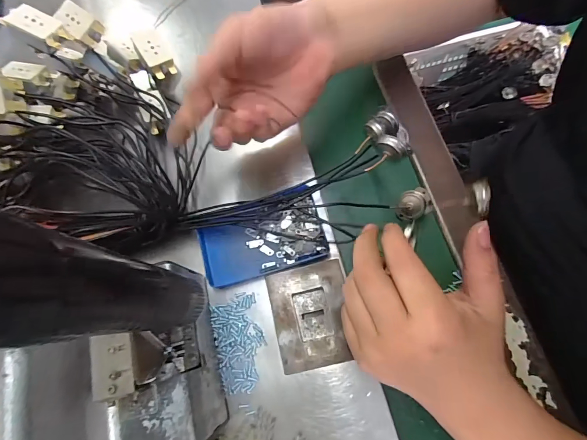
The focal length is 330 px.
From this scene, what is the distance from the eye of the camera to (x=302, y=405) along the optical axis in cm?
27.0

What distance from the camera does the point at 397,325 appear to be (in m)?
0.197

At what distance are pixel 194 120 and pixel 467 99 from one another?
33.70 inches

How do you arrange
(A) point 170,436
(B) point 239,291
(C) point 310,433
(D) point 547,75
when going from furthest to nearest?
(D) point 547,75
(B) point 239,291
(C) point 310,433
(A) point 170,436

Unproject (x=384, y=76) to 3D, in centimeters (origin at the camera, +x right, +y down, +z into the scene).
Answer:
(9.9, -15.8, 36.8)

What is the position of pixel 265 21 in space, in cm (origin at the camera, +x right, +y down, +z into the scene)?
(-2.0, -13.9, 23.1)

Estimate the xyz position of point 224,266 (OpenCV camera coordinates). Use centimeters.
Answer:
(-6.5, 4.3, 30.3)

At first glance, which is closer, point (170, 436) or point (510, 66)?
point (170, 436)

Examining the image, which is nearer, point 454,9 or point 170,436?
point 170,436

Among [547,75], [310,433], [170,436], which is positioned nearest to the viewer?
[170,436]

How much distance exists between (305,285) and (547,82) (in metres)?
0.933

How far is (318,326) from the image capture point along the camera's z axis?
0.883 feet

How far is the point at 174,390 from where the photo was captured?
207 mm

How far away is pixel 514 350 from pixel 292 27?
0.320 m

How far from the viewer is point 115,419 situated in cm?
20.7

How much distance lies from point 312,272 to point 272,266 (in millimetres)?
43

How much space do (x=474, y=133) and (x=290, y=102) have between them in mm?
766

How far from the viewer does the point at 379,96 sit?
392 millimetres

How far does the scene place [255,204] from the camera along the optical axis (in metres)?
0.305

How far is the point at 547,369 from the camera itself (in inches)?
11.14

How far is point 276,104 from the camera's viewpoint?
267mm

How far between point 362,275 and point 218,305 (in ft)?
0.485

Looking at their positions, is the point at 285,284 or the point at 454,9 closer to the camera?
the point at 285,284
